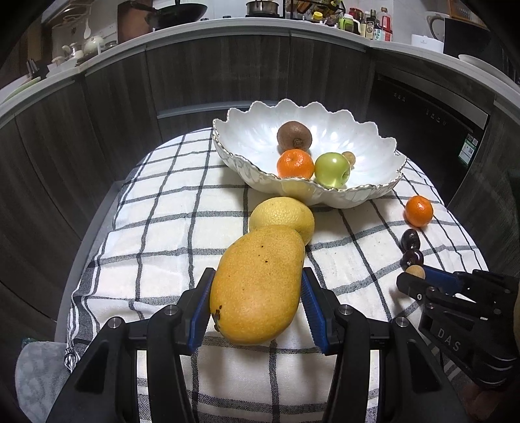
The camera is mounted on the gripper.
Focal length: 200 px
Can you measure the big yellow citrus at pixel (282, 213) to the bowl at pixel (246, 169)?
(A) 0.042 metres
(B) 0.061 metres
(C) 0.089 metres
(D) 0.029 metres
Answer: B
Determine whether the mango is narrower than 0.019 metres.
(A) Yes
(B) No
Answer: B
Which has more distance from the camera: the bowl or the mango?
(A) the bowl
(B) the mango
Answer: A
